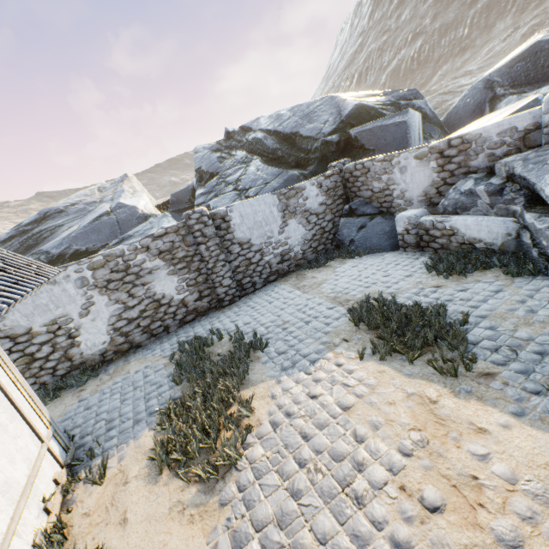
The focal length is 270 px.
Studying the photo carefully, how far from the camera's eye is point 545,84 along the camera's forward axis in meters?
11.6

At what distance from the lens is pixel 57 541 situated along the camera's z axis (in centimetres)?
336

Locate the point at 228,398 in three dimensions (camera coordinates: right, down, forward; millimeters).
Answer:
(-818, 2210, 4895)

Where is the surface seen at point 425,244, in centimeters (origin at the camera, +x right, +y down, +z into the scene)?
(451, -91, 818)

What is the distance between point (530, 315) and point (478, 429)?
2622 mm

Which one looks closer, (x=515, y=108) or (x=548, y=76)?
(x=515, y=108)

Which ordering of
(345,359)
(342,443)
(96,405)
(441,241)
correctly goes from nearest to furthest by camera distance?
1. (342,443)
2. (345,359)
3. (96,405)
4. (441,241)

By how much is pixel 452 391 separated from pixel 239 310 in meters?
5.91

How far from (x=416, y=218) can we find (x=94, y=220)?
1588cm

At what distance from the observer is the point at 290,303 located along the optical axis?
25.8 ft

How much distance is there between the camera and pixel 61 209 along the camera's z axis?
59.8 feet

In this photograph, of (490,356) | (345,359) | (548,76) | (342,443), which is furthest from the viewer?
(548,76)

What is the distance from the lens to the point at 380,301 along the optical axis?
20.5 ft

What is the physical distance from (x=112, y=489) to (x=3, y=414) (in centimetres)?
182

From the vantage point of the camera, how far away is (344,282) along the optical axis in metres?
8.04

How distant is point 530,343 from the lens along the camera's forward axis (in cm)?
405

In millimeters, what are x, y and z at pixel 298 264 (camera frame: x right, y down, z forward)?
(918, -370, 10305)

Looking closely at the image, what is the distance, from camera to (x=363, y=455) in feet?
10.8

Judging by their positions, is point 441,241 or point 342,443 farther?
point 441,241

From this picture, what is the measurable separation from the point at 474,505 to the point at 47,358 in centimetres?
911

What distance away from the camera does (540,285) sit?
17.1ft

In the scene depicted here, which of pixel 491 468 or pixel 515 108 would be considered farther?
pixel 515 108

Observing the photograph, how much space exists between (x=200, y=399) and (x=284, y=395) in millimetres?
1513
